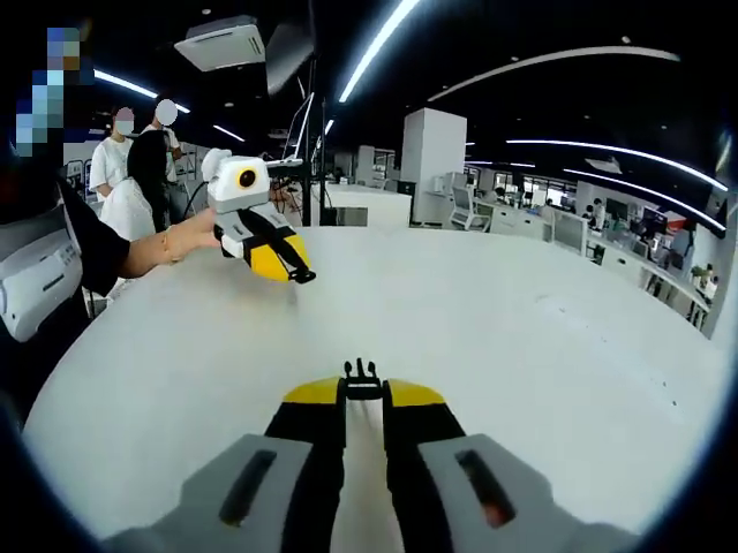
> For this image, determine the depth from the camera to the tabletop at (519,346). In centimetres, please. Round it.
Roughly 20 centimetres
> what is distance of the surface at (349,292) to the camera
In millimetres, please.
Roughly 284 millimetres
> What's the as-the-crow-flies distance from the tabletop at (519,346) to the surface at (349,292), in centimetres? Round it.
Roughly 19 centimetres
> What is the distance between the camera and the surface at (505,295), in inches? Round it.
Roughly 12 inches
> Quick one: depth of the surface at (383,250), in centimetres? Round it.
Roughly 45 centimetres
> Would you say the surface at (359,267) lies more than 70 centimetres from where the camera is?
Nope
